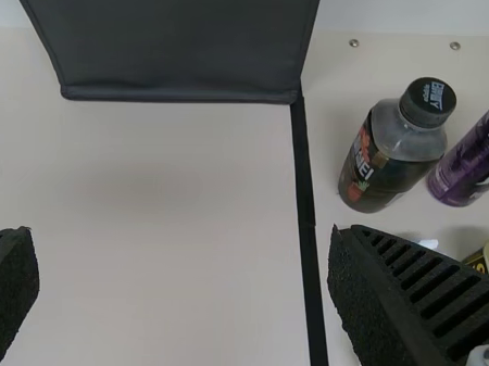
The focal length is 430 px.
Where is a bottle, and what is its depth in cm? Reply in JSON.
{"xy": [400, 143], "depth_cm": 37.2}
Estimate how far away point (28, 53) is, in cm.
57.4
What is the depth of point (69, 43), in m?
0.47
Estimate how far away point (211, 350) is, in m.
0.42
